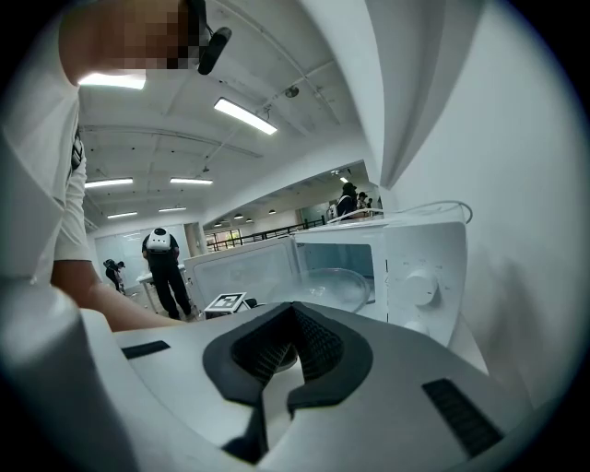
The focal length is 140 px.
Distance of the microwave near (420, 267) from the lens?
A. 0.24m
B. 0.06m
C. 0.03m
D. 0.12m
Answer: D
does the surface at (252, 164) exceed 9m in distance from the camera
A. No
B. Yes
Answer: A
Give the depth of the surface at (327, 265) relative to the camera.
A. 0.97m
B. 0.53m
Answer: B
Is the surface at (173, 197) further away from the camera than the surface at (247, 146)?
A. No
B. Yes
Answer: B
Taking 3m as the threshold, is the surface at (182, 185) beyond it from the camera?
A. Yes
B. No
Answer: A
